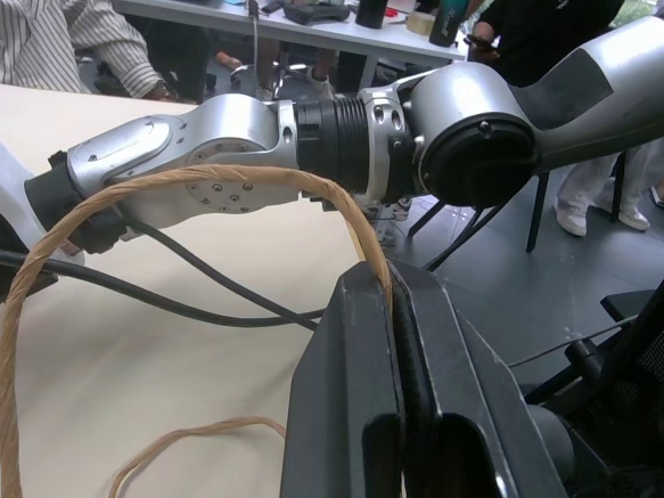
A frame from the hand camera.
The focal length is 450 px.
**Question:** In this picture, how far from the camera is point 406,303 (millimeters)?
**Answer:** 74

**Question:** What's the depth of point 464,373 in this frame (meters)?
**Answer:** 0.063

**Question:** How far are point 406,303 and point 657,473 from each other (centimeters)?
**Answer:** 38.9

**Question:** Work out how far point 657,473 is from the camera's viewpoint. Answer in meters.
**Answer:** 0.340

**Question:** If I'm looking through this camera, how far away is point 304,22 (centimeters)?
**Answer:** 108.0

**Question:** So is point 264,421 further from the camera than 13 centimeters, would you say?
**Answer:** Yes.

